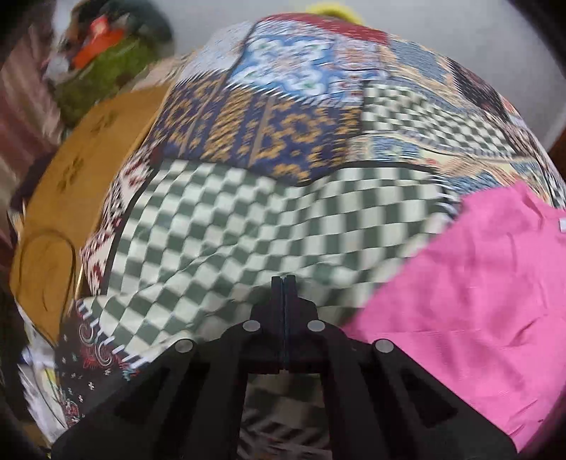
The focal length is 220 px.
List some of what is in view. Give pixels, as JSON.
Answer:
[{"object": "pink garment", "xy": [478, 301]}, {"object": "brown-yellow cloth", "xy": [71, 184]}]

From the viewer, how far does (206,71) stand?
233 mm

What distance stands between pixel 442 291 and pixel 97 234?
258 millimetres

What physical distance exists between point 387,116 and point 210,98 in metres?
0.199

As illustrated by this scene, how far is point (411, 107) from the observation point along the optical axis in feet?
0.646

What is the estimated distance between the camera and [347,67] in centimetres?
22.6

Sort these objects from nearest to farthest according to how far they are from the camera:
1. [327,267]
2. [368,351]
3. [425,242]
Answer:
[368,351] → [425,242] → [327,267]

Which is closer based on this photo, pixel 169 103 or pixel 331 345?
pixel 331 345

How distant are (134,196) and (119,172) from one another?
0.186ft

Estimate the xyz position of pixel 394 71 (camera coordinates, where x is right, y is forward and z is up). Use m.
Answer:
(0.156, 0.220, 0.224)

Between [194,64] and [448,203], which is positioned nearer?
[448,203]

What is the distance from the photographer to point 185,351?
0.060 m

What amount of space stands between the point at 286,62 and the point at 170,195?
0.238 meters

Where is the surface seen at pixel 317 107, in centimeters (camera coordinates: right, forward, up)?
(3.9, 23.0, 14.5)

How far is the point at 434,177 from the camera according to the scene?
5.25 inches

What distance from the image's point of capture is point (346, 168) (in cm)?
16.9

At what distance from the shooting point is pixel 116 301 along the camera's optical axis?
11.2 centimetres

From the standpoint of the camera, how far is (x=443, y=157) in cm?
15.8
